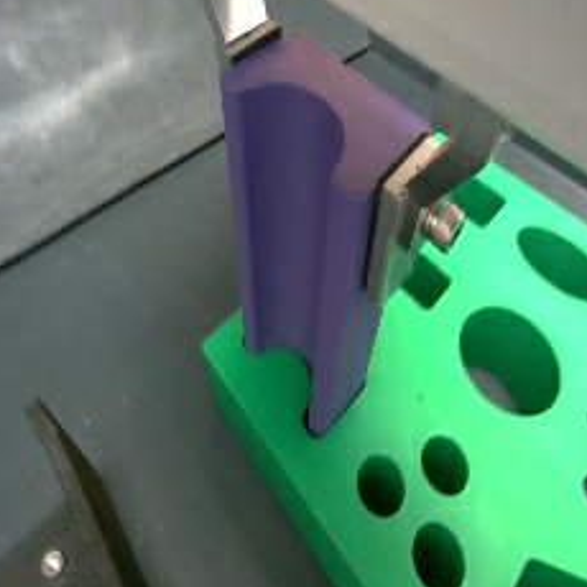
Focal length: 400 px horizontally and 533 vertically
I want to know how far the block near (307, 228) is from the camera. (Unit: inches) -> 6.7 inches
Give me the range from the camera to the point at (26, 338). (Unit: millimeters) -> 280 millimeters
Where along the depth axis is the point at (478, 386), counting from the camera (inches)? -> 9.9 inches
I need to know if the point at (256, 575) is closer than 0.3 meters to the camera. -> Yes
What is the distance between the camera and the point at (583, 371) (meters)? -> 0.204 meters
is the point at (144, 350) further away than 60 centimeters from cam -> No
